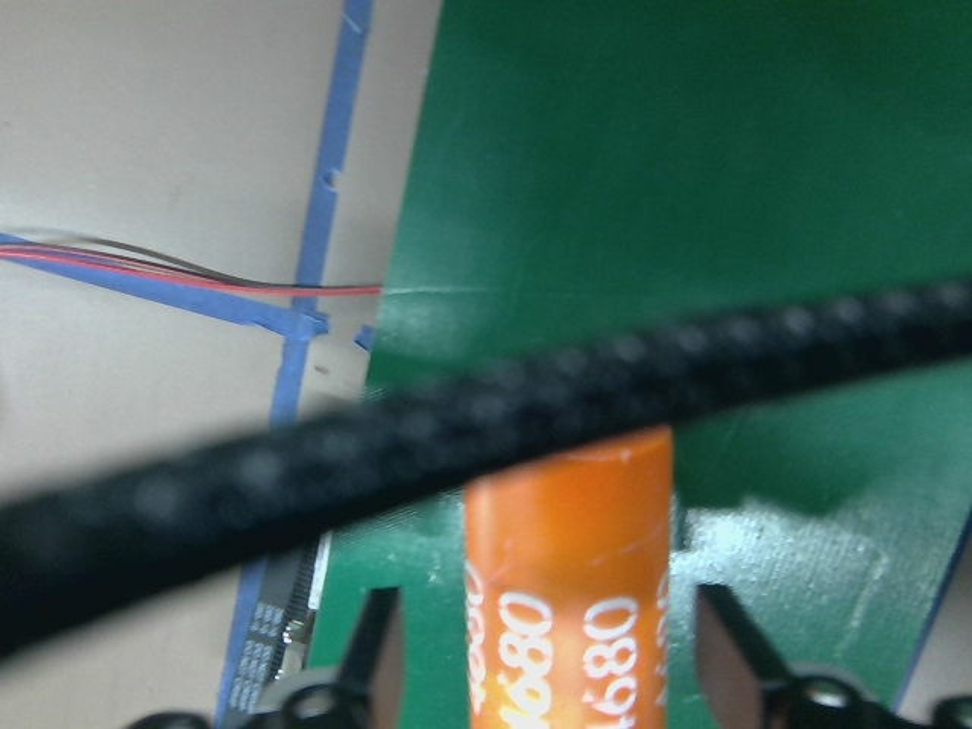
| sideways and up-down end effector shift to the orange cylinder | 0 cm to the right, then 3 cm up. |
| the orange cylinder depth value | 14 cm. |
